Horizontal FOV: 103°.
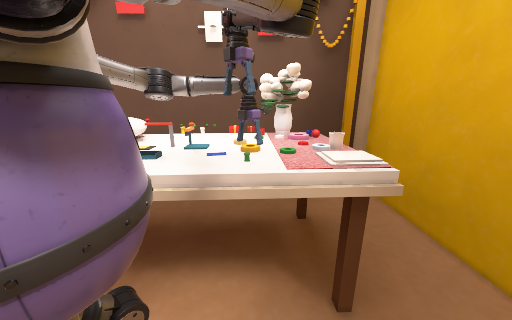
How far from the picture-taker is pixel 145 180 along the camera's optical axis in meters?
0.350

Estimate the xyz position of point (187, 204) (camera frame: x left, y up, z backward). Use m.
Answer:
(0.669, -0.434, -1.992)

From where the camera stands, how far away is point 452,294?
3.439 ft

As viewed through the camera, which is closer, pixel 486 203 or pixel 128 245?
pixel 128 245

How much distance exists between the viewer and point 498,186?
107.3 cm

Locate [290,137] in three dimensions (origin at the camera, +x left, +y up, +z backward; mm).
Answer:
(-222, 145, -1311)

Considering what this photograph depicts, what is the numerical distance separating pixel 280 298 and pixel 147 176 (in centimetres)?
98.0

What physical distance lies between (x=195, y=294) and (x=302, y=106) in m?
1.814

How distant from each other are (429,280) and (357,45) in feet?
6.286

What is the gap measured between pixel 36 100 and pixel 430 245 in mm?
1971

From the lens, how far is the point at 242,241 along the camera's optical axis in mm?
1458

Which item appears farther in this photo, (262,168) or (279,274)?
(279,274)

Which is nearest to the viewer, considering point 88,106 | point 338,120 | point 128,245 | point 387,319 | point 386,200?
point 88,106

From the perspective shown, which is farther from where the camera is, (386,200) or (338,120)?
(338,120)

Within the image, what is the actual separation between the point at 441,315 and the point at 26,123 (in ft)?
4.986

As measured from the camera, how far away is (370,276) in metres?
1.159

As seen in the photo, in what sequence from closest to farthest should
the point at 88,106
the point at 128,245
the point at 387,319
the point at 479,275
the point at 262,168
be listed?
the point at 88,106, the point at 128,245, the point at 262,168, the point at 387,319, the point at 479,275

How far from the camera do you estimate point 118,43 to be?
1.896 m

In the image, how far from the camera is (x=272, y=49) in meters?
1.952

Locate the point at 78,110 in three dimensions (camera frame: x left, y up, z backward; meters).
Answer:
(0.213, 0.059, -0.245)

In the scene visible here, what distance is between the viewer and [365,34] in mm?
1943

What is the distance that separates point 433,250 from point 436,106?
0.979 m

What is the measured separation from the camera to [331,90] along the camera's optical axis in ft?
6.800
